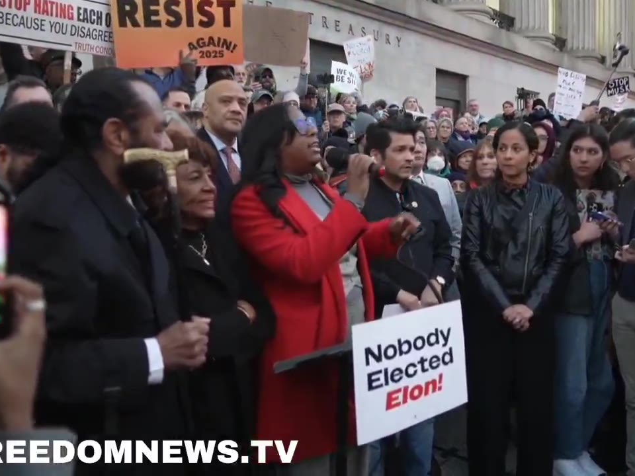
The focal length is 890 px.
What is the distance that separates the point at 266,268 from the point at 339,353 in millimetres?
544

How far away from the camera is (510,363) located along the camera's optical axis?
517cm

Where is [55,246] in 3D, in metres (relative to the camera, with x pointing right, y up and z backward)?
(-0.70, -0.02, -2.38)

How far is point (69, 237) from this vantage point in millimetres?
2398

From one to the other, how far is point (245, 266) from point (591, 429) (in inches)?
124

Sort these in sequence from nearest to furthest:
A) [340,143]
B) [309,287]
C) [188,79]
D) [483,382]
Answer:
[309,287] < [483,382] < [188,79] < [340,143]

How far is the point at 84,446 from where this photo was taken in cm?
251

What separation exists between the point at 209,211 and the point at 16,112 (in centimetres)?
84

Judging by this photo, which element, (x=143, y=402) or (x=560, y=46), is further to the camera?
(x=560, y=46)

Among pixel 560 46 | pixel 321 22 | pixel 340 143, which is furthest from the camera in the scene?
pixel 560 46

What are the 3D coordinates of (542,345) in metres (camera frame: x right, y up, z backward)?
(1.31, -0.63, -5.17)

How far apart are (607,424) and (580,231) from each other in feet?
4.79

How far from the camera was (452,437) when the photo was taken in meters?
6.02

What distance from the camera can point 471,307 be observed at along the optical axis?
210 inches

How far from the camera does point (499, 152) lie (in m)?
5.32

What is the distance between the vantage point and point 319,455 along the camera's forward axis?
3619 millimetres

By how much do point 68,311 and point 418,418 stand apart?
5.67 ft

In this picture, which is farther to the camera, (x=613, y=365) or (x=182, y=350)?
(x=613, y=365)

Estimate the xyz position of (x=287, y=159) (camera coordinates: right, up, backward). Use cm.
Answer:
(-13, 33, -377)

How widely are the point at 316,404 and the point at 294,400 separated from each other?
0.10m

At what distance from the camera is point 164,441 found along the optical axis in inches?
108

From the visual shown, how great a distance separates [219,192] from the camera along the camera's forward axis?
406 cm
